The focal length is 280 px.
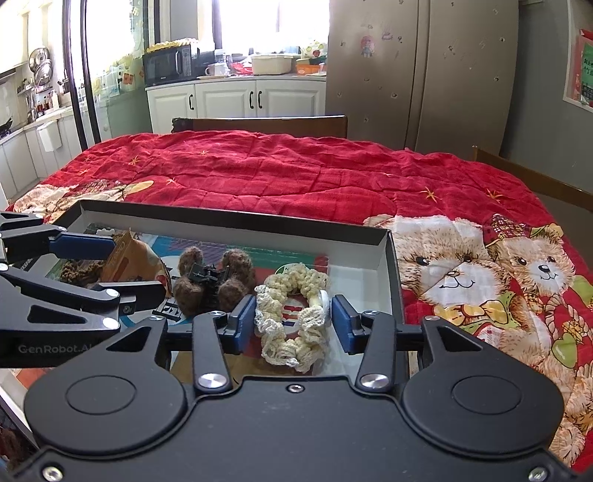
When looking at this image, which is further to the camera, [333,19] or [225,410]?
[333,19]

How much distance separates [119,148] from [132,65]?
181.8cm

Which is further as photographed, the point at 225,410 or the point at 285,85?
the point at 285,85

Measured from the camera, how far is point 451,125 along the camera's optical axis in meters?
1.073

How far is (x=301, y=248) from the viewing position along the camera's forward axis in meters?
0.221

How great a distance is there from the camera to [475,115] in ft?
3.315

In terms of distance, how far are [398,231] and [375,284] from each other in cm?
8.8

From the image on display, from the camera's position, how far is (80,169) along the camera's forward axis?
421mm

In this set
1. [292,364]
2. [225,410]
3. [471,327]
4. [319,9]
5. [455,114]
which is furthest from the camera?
[319,9]

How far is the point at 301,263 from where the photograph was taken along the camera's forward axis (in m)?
0.203

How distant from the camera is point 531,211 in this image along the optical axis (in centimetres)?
29.6

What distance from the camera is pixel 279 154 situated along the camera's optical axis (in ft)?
1.385

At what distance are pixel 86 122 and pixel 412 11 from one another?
6.575ft

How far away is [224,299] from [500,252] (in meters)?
0.270

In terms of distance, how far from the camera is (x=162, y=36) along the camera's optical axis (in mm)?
1680

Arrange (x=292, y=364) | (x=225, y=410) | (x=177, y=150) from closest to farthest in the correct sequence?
(x=225, y=410)
(x=292, y=364)
(x=177, y=150)

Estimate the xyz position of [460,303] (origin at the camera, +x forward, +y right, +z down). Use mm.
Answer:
(187, 132, 56)

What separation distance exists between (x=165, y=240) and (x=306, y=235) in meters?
0.129

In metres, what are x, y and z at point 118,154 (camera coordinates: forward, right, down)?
(0.446, -0.347, -0.155)

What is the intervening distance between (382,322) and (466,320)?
13.5cm

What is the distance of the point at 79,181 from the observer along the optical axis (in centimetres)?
37.0

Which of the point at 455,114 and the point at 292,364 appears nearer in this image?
the point at 292,364

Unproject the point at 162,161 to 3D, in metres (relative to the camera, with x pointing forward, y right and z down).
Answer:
(0.406, -0.217, -0.118)
